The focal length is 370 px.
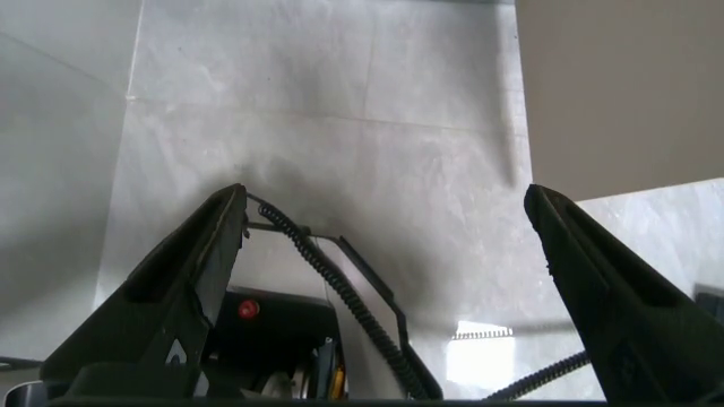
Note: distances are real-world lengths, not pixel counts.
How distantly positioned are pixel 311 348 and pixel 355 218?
0.32m

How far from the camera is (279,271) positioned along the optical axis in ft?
1.79

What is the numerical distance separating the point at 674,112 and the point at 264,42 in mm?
772

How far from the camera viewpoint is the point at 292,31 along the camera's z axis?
83.6cm

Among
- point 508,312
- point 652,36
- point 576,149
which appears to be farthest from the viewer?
point 508,312

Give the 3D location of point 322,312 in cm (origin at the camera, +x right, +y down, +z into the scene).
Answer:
(-5.2, 15.9, 52.7)

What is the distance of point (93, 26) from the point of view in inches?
30.46

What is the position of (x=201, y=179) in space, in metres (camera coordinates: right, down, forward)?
(-0.361, -0.051, 0.851)

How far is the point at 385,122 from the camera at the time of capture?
0.80 metres

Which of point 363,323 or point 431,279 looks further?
point 431,279

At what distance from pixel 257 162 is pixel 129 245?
36.3 centimetres

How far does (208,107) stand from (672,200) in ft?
3.27

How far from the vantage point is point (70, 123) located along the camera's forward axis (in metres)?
0.75

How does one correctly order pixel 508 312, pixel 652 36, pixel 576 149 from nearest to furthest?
pixel 652 36, pixel 576 149, pixel 508 312

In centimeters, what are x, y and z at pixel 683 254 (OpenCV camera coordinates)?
(62.2, 10.3, 70.1)

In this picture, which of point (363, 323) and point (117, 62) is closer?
point (363, 323)

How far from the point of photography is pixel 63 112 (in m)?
0.74

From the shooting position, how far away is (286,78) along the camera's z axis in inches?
32.94

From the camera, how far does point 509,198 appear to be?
0.76m

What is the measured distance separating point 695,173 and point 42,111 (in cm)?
97.7

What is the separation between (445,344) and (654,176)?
512 mm

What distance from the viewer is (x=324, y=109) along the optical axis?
820 millimetres

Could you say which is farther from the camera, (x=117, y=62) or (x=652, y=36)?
(x=117, y=62)
